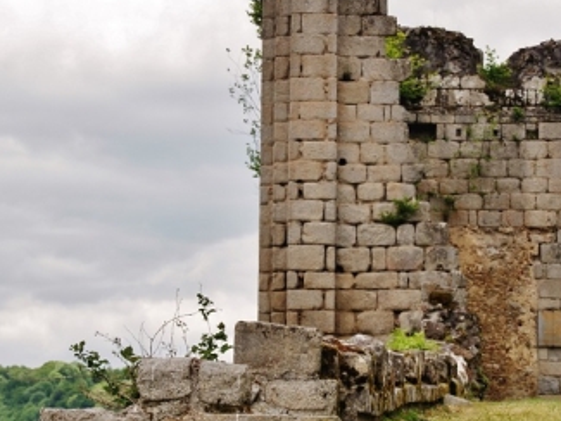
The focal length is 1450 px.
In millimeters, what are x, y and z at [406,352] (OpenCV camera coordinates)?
(1274, 1438, 14672)

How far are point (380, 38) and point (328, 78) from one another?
987 millimetres

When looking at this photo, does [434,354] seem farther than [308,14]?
No

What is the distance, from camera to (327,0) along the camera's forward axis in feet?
66.7

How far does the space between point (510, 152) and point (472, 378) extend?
132 inches

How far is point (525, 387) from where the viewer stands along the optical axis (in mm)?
20087

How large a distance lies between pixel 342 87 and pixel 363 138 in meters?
0.79

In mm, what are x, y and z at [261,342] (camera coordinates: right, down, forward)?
(-107, 746, 8194)

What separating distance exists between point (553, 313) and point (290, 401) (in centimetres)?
1273

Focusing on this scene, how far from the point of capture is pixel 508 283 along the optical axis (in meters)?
20.3

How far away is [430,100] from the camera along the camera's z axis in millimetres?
20502

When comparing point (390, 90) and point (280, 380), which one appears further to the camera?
point (390, 90)

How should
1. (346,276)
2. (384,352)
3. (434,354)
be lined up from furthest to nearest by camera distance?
1. (346,276)
2. (434,354)
3. (384,352)

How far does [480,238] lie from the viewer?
20.3 meters

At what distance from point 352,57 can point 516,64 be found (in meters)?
2.41

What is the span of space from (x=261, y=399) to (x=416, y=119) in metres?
12.8

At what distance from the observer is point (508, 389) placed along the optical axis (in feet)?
65.8

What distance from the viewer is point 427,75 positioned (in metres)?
20.6

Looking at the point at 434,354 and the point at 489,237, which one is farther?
the point at 489,237

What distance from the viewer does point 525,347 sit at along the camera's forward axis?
66.2 feet

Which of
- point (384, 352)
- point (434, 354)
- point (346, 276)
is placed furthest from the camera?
point (346, 276)

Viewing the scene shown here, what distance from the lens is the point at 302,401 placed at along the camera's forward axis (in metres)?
8.05

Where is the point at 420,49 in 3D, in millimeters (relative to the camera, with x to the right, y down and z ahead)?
(2002, -2311, 20668)
